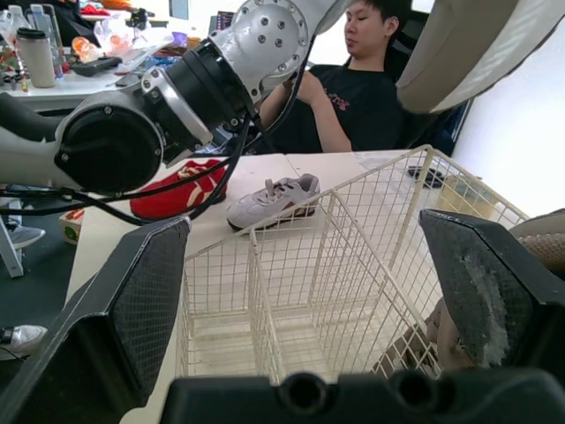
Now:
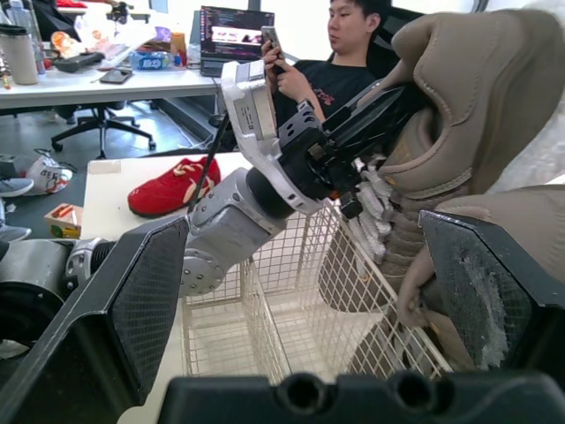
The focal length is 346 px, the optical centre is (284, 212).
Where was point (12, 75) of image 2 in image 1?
[31, 78]
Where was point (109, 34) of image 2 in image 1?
[128, 39]
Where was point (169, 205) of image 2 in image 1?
[172, 208]
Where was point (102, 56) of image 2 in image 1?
[120, 61]
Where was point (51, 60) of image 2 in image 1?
[70, 64]
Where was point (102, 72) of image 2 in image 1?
[119, 76]
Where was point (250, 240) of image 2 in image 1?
moved
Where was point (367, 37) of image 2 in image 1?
[385, 41]
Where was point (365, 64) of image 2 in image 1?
[382, 68]
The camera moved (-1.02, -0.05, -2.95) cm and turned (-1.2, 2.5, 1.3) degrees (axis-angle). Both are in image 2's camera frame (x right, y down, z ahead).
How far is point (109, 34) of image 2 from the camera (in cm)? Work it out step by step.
Match in image 1: (128, 39)
Lens distortion: small
Corrected for the turn = (128, 39) rotated by (1.2, -2.5, -1.3) degrees = (103, 30)
Parallax in x = 103 - 109 = -6 px, too small to triangulate
Depth by eye ≈ 142.0 cm
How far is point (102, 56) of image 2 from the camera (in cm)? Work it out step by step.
Match in image 1: (120, 61)
Lens distortion: small
Corrected for the turn = (120, 61) rotated by (1.2, -2.5, -1.3) degrees = (96, 53)
Parallax in x = 96 - 102 = -6 px, too small to triangulate
Depth by eye ≈ 131.1 cm
